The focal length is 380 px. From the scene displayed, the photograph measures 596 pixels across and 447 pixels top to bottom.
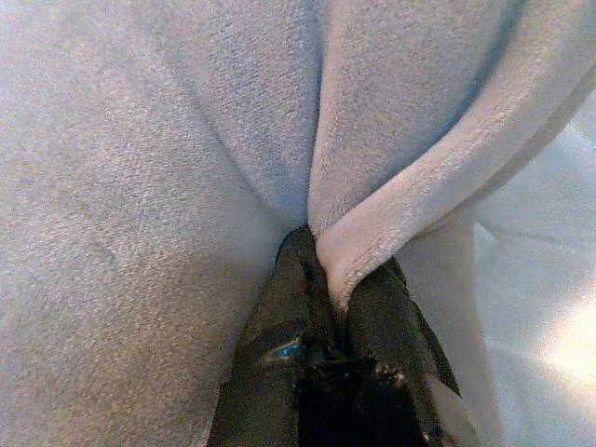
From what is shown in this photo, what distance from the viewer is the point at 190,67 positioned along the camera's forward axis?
7.5 centimetres

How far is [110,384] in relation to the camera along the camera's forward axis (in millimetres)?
65

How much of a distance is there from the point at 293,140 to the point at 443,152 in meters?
0.03

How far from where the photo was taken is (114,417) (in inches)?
2.54

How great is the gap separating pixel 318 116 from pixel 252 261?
0.03m

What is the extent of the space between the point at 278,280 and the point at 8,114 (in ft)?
0.22

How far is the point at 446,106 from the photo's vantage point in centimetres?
6.7

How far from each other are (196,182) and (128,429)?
4.7cm

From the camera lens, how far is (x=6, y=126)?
0.08 meters

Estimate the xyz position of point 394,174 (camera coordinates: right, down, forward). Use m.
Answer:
(0.019, -0.009, 0.075)

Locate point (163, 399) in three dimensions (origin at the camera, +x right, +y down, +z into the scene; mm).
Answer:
(-25, 33, 68)

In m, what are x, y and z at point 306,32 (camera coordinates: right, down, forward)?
(0.001, -0.035, 0.071)

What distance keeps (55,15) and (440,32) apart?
7.9cm

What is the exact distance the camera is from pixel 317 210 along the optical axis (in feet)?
0.28

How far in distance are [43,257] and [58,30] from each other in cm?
4.9

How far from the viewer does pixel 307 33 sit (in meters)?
0.07

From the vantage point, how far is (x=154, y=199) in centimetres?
7.4

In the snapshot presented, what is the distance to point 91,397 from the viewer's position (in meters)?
0.06
